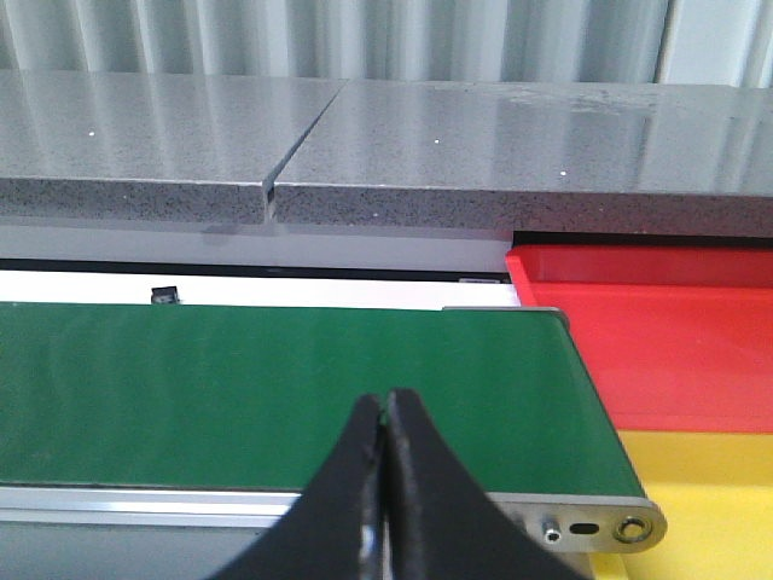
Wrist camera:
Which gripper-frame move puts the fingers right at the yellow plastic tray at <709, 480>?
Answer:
right by 17.7 cm; down by 15.2 cm; forward by 17.6 cm
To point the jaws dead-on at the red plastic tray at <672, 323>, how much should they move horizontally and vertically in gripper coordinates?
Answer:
right by 23.3 cm; down by 13.9 cm
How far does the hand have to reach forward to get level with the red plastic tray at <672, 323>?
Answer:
35.4 cm
